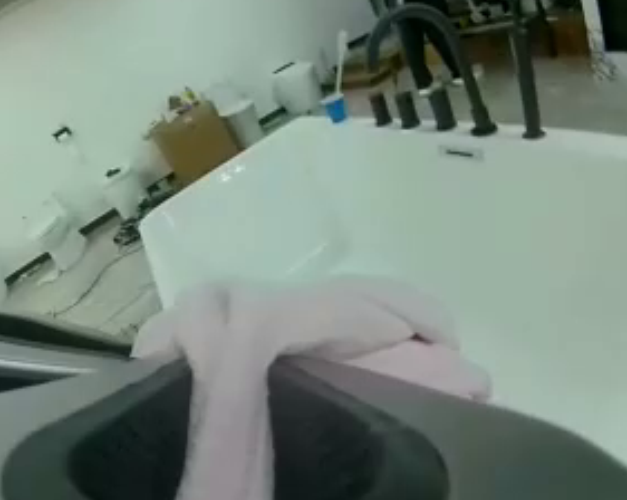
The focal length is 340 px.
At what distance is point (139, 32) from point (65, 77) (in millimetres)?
893

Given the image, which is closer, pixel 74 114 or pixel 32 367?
pixel 32 367

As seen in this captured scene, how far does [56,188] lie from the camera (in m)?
2.753

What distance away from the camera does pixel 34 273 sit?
2.767 m

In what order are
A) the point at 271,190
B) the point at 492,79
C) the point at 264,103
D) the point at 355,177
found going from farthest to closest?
the point at 264,103
the point at 492,79
the point at 271,190
the point at 355,177

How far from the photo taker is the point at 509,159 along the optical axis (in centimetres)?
60.9

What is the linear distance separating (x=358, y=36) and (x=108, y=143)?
11.354 ft

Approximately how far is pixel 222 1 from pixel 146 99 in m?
1.408

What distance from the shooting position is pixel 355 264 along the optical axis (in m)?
1.201

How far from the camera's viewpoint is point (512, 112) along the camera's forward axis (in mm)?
1815

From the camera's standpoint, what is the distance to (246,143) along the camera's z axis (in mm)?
3110

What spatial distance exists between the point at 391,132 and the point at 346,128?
0.644 feet

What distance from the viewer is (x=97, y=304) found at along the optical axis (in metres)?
1.865

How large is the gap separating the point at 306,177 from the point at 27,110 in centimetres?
310.3

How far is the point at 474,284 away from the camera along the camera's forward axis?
0.826 meters

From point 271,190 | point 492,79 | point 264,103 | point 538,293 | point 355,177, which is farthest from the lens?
point 264,103

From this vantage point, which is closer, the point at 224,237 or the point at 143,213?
the point at 224,237

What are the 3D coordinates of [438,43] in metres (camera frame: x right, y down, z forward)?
(1.072, -1.588, 2.374)

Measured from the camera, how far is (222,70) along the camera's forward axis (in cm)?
321.8

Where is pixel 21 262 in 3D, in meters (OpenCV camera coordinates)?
(-3.081, 0.261, 2.785)

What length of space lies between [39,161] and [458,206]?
3.610m

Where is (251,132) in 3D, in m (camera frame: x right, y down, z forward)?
(-0.590, -1.139, 3.096)

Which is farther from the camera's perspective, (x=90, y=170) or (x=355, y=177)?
(x=90, y=170)
